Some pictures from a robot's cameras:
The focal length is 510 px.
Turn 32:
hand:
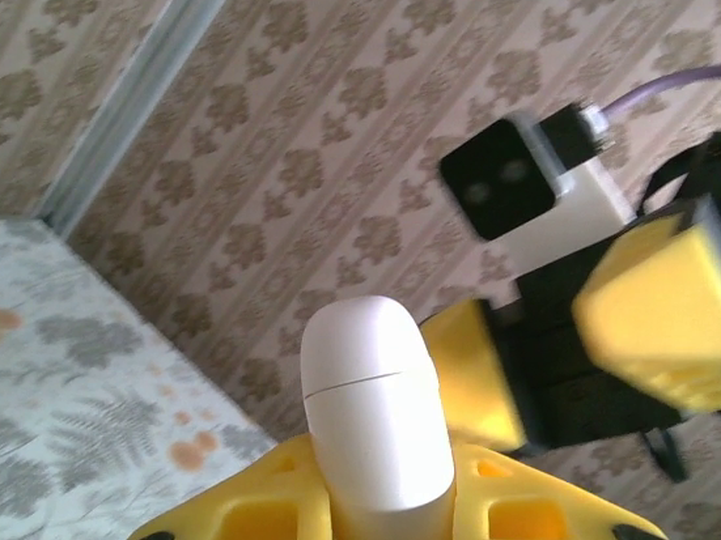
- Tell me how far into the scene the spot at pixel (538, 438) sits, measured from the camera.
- 18.7 centimeters
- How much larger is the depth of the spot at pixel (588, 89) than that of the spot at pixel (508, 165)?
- 41.6 centimeters
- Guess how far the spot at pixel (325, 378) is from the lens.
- 7.3 centimeters
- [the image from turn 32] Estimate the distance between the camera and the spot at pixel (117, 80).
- 72.3 centimeters
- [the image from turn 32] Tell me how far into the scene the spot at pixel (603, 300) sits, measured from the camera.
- 11.2 centimeters
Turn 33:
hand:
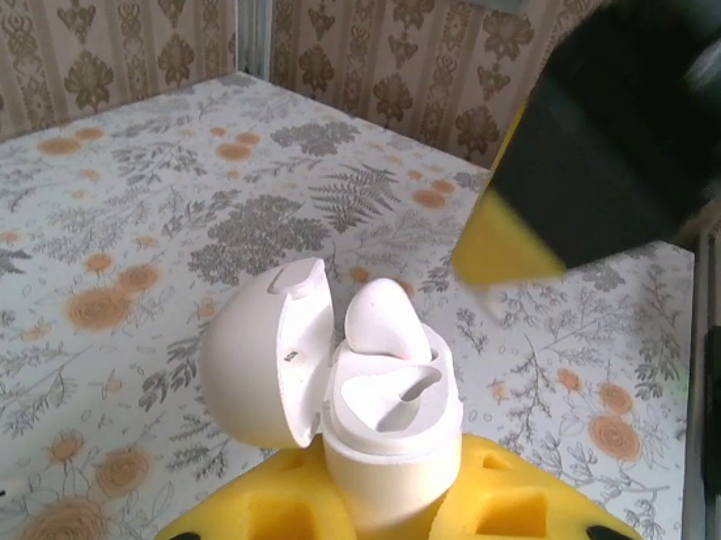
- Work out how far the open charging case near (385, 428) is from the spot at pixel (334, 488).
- 1.1 centimeters
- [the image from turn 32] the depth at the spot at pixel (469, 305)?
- 18.9 centimeters
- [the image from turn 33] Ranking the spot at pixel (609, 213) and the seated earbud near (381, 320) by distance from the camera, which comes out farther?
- The spot at pixel (609, 213)
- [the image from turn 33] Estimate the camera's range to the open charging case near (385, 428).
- 7.1 centimeters
